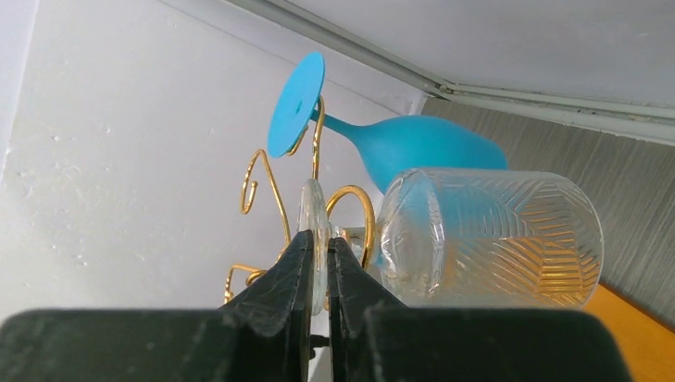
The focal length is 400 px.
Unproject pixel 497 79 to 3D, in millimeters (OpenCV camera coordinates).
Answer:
(227, -159, 576)

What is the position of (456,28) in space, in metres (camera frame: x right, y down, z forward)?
(0.129, -0.177, 0.441)

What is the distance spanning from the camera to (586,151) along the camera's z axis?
44.3 cm

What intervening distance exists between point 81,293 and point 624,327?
27.84 inches

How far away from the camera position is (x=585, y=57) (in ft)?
1.260

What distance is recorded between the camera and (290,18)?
59.3 centimetres

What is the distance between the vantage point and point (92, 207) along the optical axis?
1.903 feet

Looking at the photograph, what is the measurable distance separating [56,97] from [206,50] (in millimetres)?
207

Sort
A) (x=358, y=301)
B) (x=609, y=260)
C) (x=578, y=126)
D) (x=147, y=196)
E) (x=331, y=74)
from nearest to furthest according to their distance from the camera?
(x=358, y=301)
(x=609, y=260)
(x=578, y=126)
(x=147, y=196)
(x=331, y=74)

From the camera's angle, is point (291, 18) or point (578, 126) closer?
point (578, 126)

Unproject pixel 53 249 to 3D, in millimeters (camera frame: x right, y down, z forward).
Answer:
(-422, 87, 577)

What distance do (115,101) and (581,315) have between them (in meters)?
0.628

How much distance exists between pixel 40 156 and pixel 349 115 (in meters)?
0.467

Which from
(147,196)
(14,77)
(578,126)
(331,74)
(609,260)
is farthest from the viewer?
(331,74)

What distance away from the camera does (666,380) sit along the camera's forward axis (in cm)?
32.2

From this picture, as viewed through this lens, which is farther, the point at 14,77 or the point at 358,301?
the point at 14,77

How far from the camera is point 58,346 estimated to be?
31 millimetres

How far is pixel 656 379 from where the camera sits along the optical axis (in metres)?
0.325

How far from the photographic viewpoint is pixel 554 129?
48.3cm

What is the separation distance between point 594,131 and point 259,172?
47.0cm

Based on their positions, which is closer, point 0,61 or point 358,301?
point 358,301

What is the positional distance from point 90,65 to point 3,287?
351 mm

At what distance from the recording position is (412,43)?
567 millimetres
